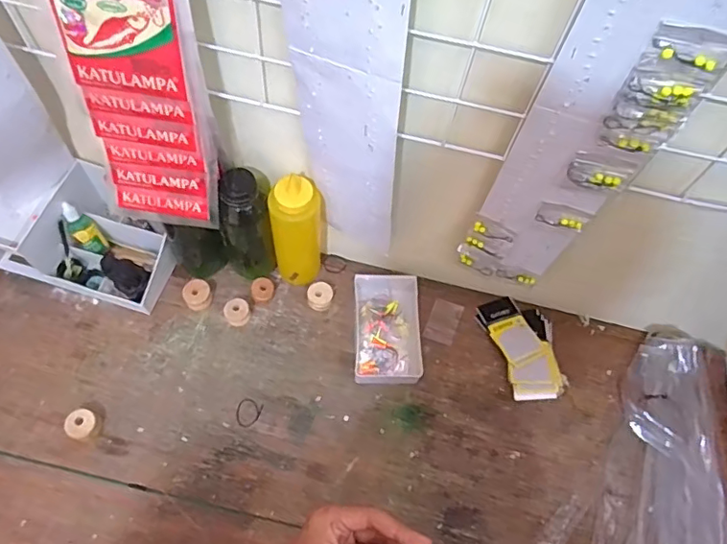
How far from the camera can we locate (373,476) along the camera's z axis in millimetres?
636

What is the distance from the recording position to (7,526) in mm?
590

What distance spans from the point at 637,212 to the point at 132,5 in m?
0.47

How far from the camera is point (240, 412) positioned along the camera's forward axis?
0.66 metres

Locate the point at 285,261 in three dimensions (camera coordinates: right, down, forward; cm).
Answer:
(-10.2, -1.4, 69.9)

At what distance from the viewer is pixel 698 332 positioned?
2.327 feet

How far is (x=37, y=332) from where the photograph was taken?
26.71 inches

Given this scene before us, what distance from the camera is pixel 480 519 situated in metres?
0.62

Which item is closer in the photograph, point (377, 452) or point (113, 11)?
point (113, 11)

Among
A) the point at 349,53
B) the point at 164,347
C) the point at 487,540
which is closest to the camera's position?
the point at 349,53

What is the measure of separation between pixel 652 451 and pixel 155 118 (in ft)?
2.15

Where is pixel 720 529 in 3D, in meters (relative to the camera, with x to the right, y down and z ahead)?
(0.381, 0.274, 0.584)

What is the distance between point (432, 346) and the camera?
0.71 meters

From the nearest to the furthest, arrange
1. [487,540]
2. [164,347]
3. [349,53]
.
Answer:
[349,53] < [487,540] < [164,347]

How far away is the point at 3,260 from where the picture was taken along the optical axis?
71.8 cm

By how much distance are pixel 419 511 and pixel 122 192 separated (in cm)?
48.6

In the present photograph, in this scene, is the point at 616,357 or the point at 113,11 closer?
the point at 113,11

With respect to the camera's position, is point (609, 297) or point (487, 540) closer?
point (487, 540)

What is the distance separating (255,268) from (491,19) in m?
0.44

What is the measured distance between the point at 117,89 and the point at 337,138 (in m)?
0.20

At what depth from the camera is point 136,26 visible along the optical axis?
1.353 feet

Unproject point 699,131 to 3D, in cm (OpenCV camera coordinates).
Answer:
(27.3, -11.4, 43.6)

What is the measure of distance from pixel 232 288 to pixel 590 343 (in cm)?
48.5
